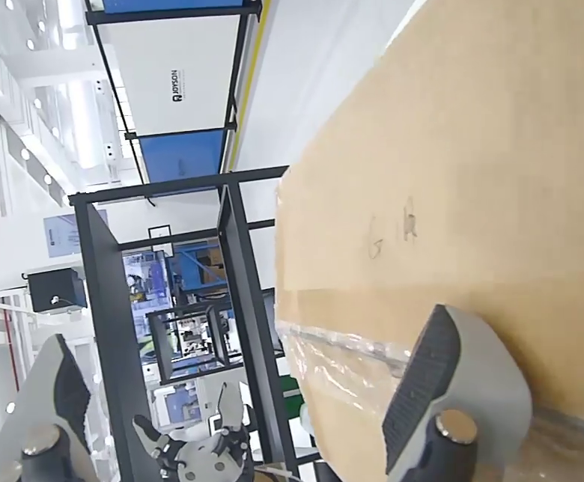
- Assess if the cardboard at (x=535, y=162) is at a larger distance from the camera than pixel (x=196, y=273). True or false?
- False.
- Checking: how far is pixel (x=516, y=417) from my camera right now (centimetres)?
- Approximately 7.5 centimetres.
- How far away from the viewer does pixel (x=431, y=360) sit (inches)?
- Approximately 3.5 inches.
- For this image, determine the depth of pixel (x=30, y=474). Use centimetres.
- Approximately 6.1 centimetres.
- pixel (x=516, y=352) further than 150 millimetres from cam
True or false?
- False.
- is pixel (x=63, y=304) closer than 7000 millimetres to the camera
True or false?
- True.
